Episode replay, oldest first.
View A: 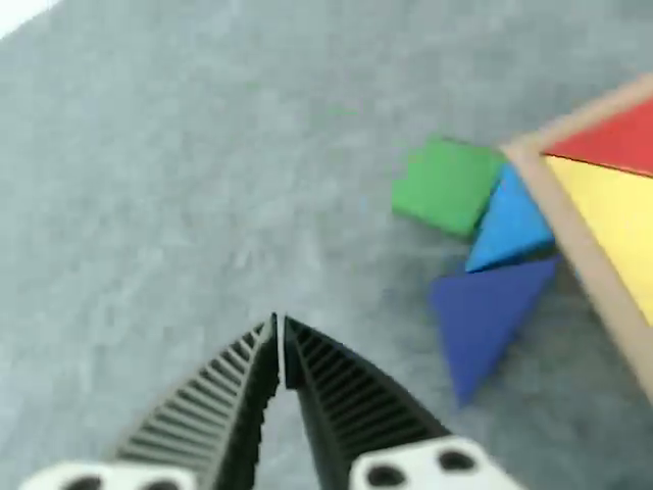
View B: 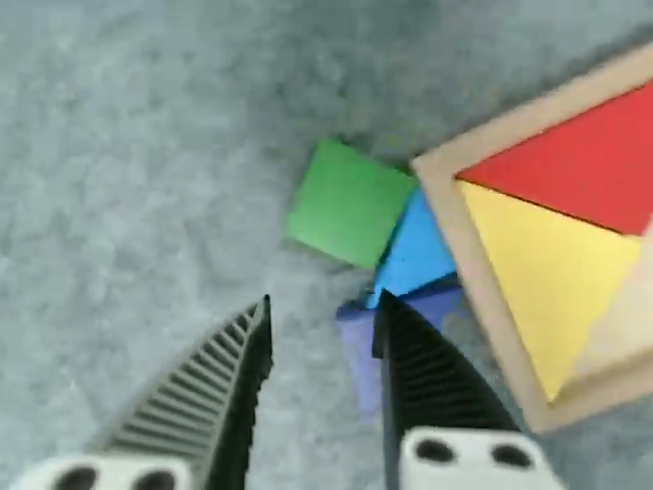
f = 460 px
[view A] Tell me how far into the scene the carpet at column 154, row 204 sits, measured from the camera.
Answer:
9.7 in
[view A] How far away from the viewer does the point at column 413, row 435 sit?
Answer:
3.2 in
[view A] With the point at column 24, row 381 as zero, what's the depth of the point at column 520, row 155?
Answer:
-2.8 in
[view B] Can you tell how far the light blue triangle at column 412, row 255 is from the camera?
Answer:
6.5 in
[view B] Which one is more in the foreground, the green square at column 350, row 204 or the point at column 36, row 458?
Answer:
the green square at column 350, row 204
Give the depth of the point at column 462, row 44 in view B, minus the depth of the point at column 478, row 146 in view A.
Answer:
-1.6 in
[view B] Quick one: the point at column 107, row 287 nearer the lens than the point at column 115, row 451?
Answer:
nope
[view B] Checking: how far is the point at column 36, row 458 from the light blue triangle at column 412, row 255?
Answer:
7.2 in
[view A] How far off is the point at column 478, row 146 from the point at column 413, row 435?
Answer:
5.7 in
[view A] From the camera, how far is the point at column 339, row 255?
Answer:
8.0 in
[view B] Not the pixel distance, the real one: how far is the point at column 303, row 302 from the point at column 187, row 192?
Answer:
2.4 in
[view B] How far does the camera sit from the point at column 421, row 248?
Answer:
6.4 in
